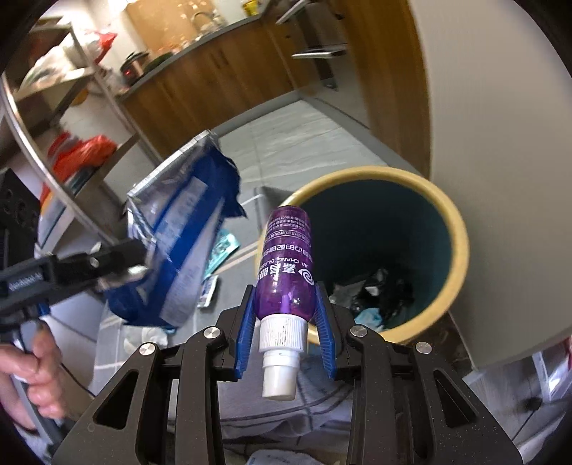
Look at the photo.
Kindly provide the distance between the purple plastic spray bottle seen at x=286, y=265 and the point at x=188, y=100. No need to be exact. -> 173 centimeters.
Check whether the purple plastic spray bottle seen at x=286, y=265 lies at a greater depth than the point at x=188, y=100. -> No.
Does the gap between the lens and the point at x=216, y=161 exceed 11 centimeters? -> Yes.
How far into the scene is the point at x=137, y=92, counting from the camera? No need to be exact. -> 110 centimeters.
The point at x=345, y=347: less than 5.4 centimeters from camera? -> No.
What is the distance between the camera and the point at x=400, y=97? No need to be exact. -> 38 centimeters.
